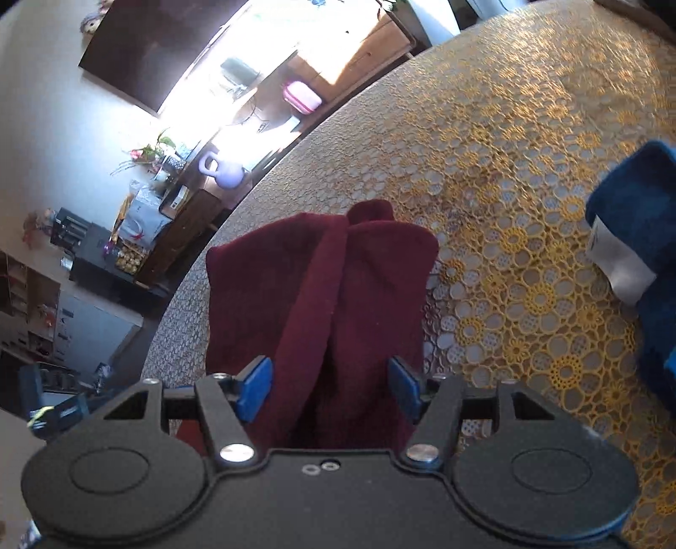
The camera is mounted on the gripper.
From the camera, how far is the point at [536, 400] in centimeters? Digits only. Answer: 7.0
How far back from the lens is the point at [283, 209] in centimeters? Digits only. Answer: 43.6
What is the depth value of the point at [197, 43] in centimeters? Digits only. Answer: 123.1
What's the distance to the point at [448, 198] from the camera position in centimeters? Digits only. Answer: 24.4
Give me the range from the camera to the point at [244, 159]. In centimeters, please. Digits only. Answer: 172.6
